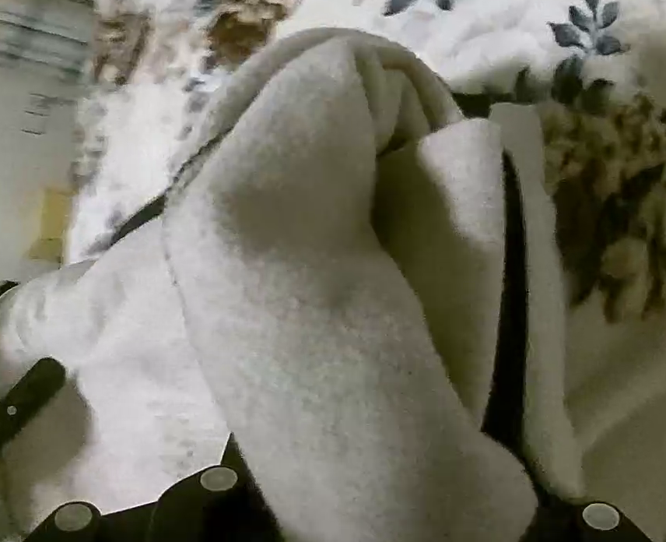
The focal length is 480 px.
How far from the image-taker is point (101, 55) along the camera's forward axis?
27.46 inches

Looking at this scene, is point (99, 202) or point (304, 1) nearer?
point (304, 1)

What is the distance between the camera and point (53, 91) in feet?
5.441

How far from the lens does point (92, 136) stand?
2.211 feet

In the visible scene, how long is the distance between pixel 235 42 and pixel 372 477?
0.444m

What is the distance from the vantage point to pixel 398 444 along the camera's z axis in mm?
64

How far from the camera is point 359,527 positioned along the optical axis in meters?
0.062

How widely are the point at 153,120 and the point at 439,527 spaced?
0.552 m

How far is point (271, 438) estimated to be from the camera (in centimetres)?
6.8

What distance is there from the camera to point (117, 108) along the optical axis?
606 millimetres

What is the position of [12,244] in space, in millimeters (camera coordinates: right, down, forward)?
(-1203, -93, 1511)

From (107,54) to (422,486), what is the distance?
0.820 meters

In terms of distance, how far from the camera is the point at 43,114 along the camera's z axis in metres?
1.629

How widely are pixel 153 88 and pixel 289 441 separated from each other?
564 mm

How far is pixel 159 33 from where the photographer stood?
53.6cm

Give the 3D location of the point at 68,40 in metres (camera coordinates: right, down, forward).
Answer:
(-0.957, -0.827, 1.400)

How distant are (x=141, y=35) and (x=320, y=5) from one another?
366 millimetres

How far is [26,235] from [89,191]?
120.9 cm

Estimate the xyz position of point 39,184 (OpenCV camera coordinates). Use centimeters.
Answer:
(-115.4, -33.5, 161.4)
